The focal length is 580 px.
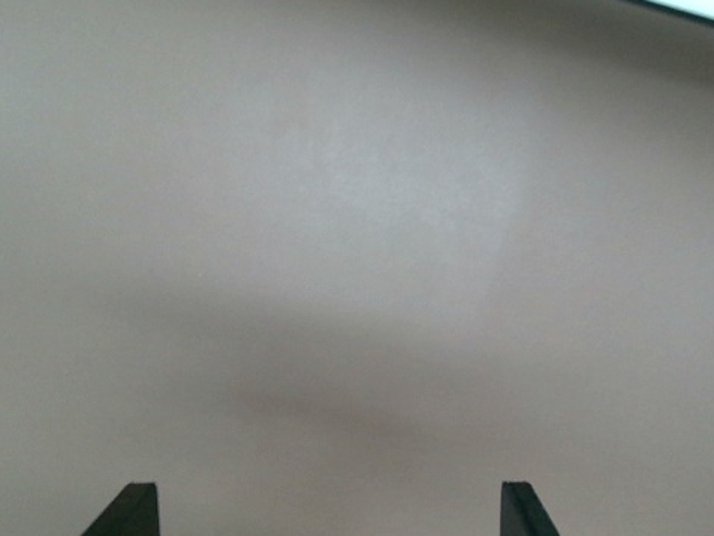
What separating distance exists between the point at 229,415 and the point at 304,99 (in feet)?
1.020

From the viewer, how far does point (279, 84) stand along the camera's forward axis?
0.546 m

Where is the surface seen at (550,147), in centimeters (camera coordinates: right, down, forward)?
(18.3, -11.4, 54.6)

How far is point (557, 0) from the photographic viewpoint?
1.764ft

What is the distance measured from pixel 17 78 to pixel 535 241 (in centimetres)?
51.3

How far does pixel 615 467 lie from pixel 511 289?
20.7 cm

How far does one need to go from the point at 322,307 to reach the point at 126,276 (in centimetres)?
19.0

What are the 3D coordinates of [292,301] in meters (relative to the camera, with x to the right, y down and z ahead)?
(-0.061, 0.032, 0.557)

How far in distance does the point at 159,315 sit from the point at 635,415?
47.3cm

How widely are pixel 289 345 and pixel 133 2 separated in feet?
1.157

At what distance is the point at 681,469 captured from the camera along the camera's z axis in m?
0.561

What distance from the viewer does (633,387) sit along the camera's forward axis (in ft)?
1.828

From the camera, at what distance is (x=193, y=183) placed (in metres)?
0.552

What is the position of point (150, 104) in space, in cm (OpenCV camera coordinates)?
(-19.4, -15.4, 54.9)

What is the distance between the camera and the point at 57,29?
0.546m

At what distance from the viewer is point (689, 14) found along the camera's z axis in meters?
0.536

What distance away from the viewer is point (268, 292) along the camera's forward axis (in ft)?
1.828

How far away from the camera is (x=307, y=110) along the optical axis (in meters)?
0.547
